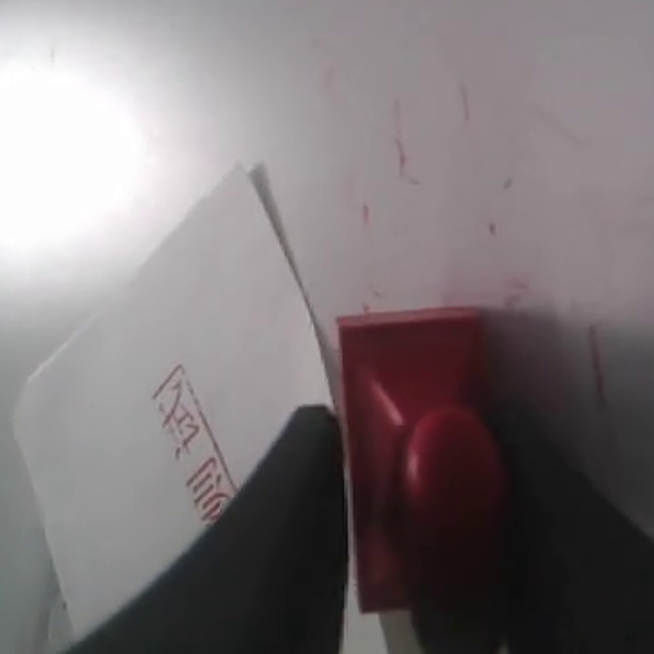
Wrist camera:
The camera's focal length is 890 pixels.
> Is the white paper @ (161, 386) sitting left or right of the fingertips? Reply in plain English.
Left, no doubt.
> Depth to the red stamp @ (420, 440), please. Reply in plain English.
About 3.9 in.
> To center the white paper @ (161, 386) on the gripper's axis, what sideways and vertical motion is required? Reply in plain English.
In the gripper's frame, pointing the fingers straight at the white paper @ (161, 386) calls for a shift of 2.0 in left and 0.9 in down.
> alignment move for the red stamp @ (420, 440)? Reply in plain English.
Move 0.1 in right and 0.8 in up to align with the red stamp @ (420, 440).
